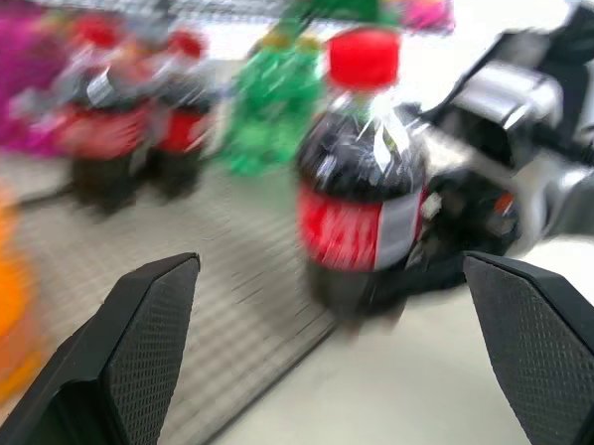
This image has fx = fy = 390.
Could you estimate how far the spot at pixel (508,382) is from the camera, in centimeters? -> 8.2
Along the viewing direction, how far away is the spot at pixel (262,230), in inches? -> 15.2
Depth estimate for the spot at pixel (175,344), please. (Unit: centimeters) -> 8.4
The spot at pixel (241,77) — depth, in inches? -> 16.2
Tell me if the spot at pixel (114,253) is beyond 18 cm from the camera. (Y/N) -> Y
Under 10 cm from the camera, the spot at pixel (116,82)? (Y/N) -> N
